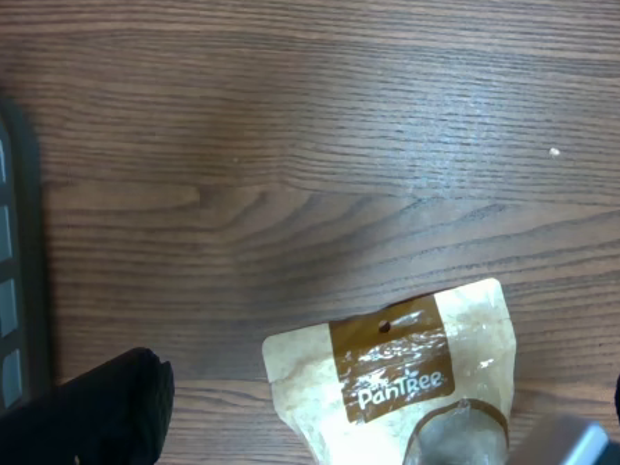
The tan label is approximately 6.8 centimetres in width.
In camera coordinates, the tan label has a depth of 27.4 centimetres.
